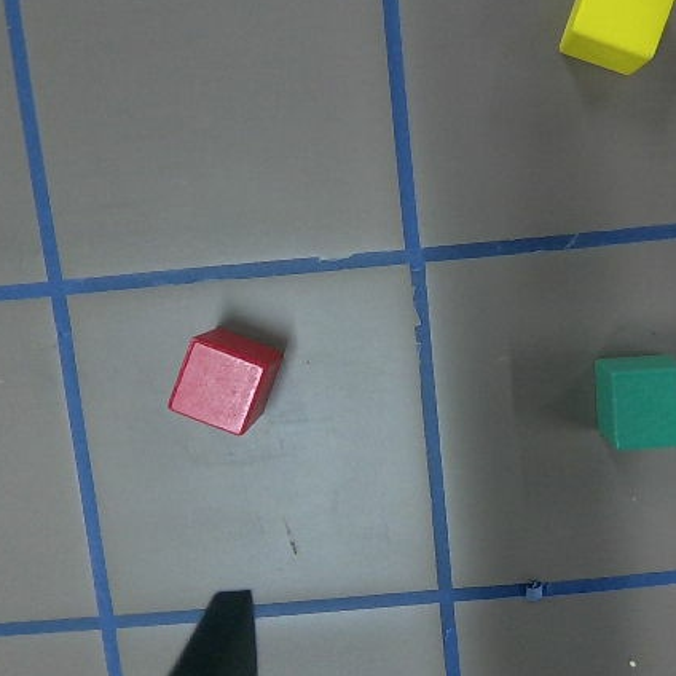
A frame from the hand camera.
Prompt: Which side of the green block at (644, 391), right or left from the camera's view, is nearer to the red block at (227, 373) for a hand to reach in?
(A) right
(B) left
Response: (B)

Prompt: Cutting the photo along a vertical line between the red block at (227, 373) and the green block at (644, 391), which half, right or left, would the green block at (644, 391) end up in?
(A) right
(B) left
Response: (A)

